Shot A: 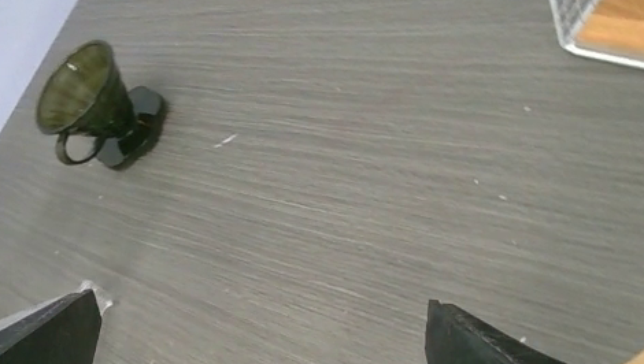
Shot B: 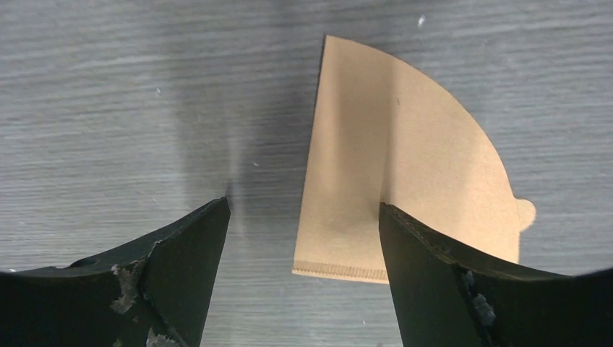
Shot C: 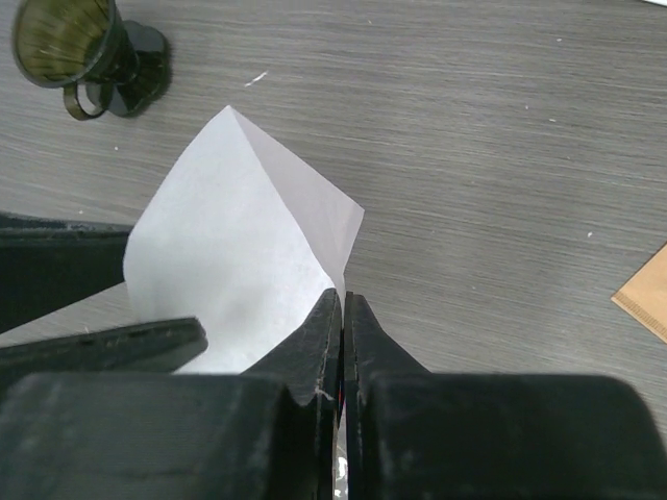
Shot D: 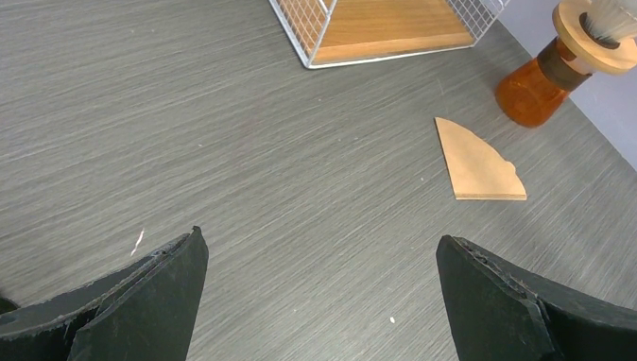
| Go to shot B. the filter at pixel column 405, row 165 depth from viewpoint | 0.144 m |
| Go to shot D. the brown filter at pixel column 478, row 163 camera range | 0.523 m |
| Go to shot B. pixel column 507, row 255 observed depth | 0.159 m |
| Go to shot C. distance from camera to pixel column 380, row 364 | 0.086 m |
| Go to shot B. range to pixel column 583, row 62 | 0.124 m |
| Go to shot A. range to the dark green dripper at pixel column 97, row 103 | 0.529 m |
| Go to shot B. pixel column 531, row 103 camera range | 0.131 m |
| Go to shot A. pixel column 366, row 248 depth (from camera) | 0.408 m |
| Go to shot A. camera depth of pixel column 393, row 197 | 0.417 m |
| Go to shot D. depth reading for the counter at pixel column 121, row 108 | 0.404 m |
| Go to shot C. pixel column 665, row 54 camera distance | 0.316 m |
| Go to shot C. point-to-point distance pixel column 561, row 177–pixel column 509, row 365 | 0.145 m |
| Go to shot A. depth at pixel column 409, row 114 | 0.446 m |
